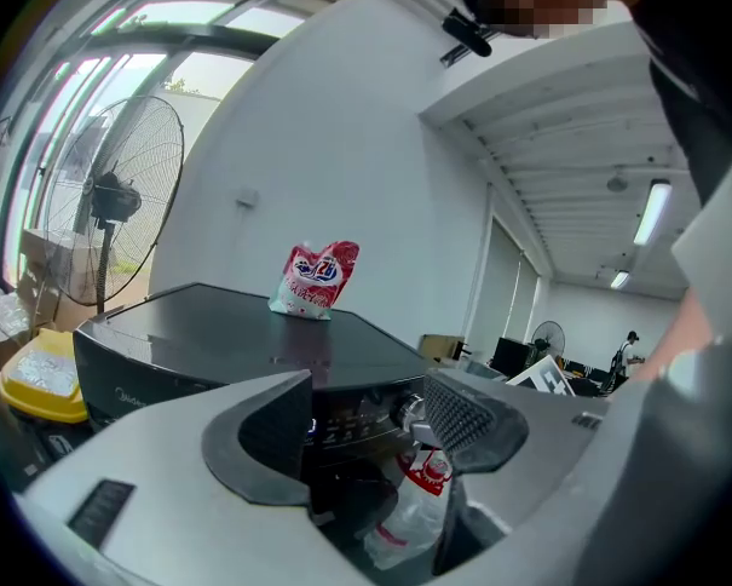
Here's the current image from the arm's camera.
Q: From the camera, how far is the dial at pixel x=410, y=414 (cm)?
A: That's 25.2 cm.
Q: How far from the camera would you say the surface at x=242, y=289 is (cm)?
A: The surface at x=242, y=289 sits about 77.8 cm away.
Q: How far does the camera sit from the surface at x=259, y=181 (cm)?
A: 71.7 cm or so.
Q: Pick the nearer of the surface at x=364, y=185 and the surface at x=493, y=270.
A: It looks like the surface at x=364, y=185 is nearer.
